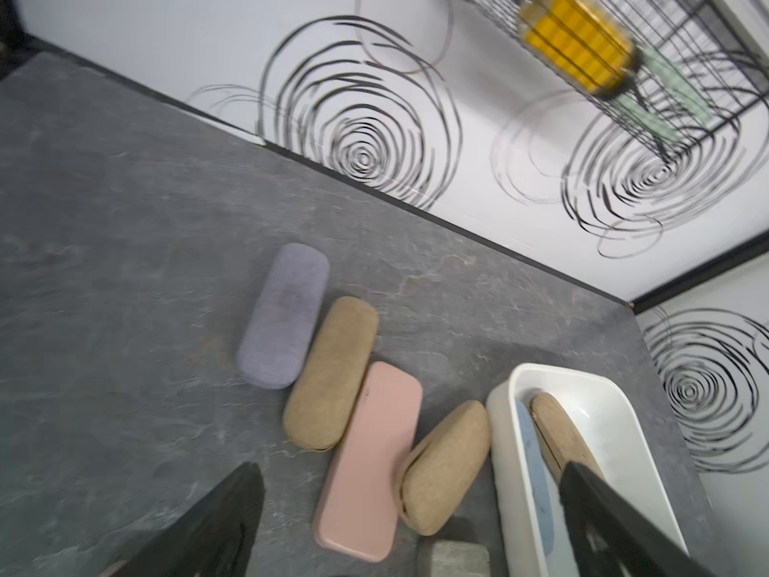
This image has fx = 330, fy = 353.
Could you estimate how far the pink case @ (356, 513) is from the fingertips of the gripper? Reply in plain English. Approximately 23.3 centimeters.
What is the distance that the fingertips are from the grey case @ (279, 331)? Reply in plain English. roughly 25.7 centimeters
